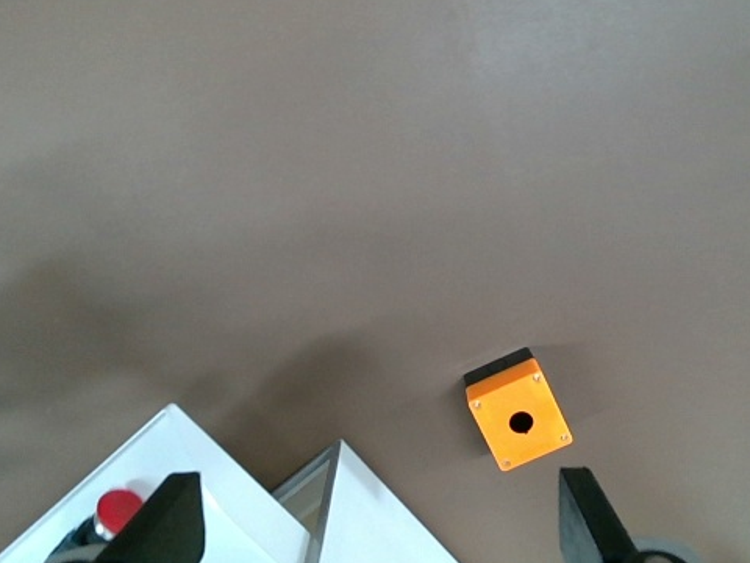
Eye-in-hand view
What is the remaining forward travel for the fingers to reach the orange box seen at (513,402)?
36.6 cm.

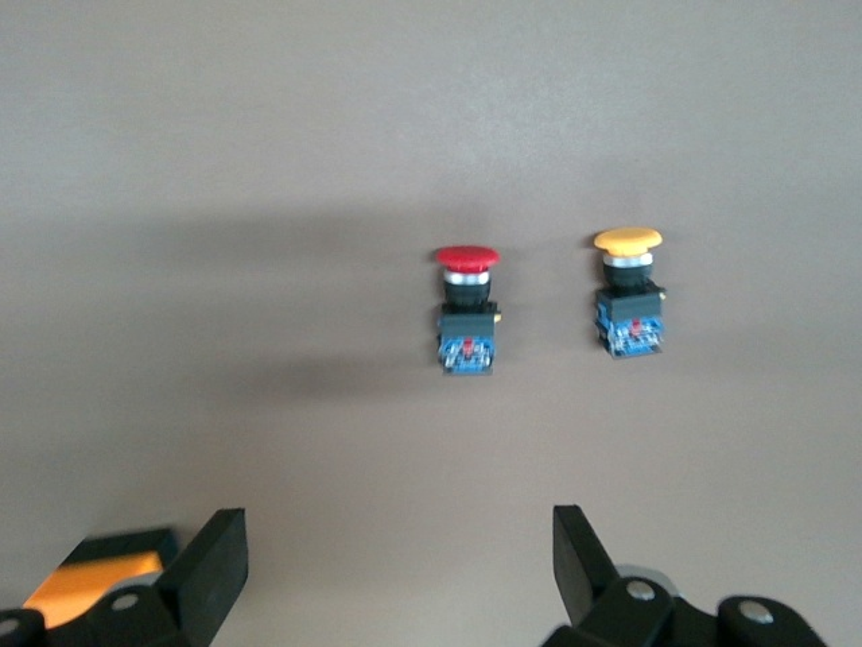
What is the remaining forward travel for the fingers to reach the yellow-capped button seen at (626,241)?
15.5 cm.

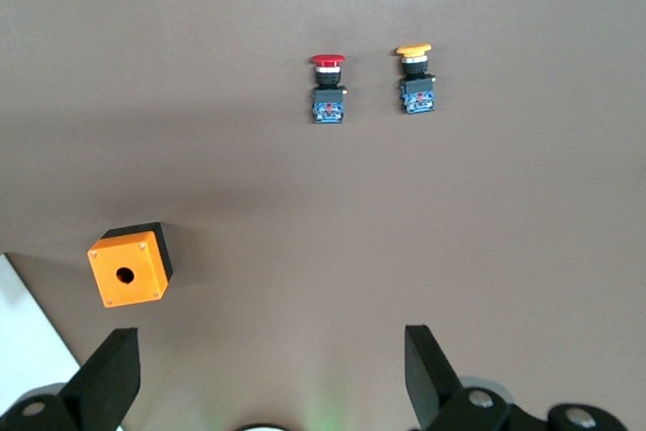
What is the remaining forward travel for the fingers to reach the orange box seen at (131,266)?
36.4 cm.

